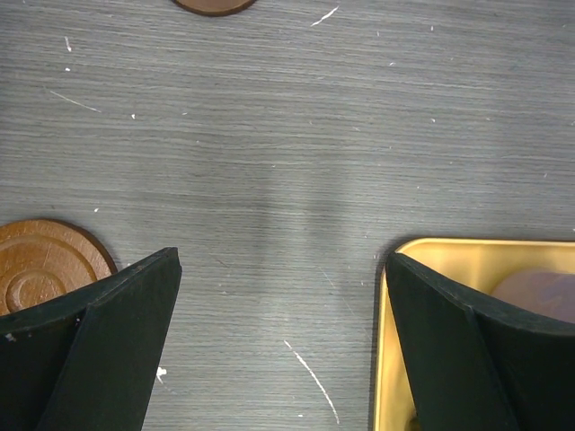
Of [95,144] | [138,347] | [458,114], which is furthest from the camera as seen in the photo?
[458,114]

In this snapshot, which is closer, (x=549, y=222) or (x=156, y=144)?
(x=156, y=144)

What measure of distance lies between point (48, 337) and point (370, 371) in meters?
0.256

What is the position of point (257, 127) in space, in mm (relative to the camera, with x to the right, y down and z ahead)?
(-23, -66, 261)

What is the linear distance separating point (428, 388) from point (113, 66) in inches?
10.76

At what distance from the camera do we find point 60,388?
0.230ft

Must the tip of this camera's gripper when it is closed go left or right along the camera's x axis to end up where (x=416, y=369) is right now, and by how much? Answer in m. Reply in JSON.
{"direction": "right", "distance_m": 0.044}

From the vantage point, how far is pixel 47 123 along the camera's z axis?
24.8 cm

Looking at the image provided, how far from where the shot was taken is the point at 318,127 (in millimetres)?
264

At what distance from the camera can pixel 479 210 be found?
277 millimetres

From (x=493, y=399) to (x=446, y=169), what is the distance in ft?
0.752

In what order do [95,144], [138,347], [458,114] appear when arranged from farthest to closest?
[458,114] > [95,144] > [138,347]

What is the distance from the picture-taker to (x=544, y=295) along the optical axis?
22.7cm

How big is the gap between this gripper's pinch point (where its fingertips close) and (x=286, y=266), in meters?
0.119

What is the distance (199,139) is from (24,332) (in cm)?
21.2

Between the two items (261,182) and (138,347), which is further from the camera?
(261,182)

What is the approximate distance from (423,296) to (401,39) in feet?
0.751

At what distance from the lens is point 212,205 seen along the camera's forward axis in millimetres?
260

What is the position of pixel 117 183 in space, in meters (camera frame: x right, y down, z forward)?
(-0.124, -0.024, 0.254)

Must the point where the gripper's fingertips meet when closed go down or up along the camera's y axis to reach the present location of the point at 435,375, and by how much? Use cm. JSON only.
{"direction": "down", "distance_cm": 2.9}

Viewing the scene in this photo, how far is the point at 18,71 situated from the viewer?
0.806ft

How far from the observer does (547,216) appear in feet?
0.926

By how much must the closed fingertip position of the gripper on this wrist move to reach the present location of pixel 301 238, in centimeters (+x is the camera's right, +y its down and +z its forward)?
(1.2, -0.1, 11.7)

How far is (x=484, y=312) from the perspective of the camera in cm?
8.2

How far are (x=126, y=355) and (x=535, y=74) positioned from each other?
338 mm

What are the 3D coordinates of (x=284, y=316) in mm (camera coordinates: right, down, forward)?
(-3, 76, 268)

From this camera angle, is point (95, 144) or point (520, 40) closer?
point (95, 144)
